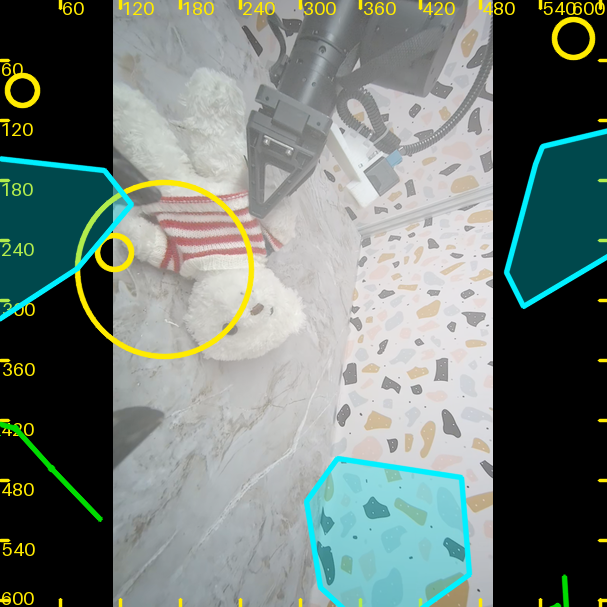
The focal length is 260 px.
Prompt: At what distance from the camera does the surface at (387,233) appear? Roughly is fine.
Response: 90 cm

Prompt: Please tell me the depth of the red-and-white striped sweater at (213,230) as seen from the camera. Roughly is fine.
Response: 27 cm

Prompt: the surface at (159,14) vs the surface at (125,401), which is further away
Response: the surface at (159,14)

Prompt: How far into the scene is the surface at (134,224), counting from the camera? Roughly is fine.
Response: 26 cm

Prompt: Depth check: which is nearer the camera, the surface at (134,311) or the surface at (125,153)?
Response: the surface at (125,153)

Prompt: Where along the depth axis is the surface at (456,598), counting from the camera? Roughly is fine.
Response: 36 cm

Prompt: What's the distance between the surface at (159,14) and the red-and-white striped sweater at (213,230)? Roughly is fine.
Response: 37 cm

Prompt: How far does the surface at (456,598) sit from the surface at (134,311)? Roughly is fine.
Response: 55 cm

